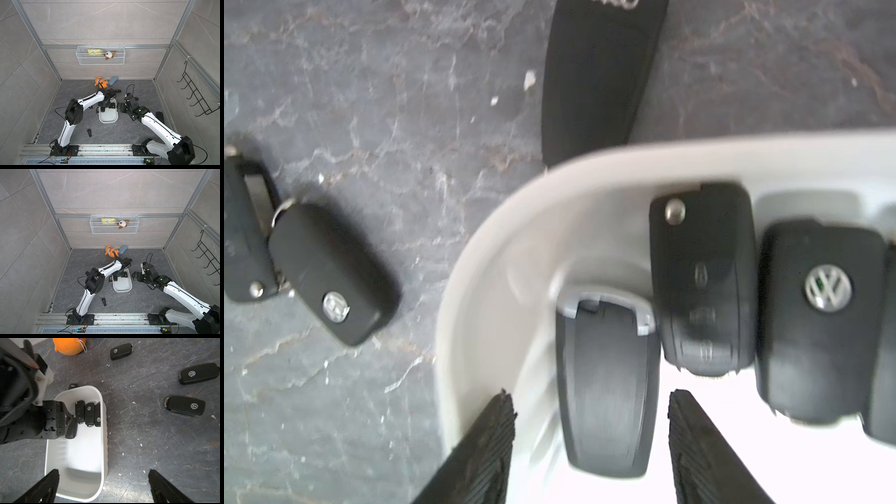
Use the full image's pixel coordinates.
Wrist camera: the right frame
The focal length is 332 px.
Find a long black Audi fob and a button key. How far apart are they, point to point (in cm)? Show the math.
Long black Audi fob: at (604, 72), depth ~ 10.5 cm
Button key: at (701, 278), depth ~ 10.8 cm
Offset in the image plane ~ 6.9 cm
Depth offset = 10.8 - 10.5 = 0.3 cm
Distance = sqrt(offset in the image plane**2 + depth offset**2) = sqrt(6.9**2 + 0.3**2) = 6.9 cm
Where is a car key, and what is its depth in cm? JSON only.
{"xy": [604, 385], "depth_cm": 12.2}
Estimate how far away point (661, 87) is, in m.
0.119
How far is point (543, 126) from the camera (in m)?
0.113
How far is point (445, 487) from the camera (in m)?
0.065
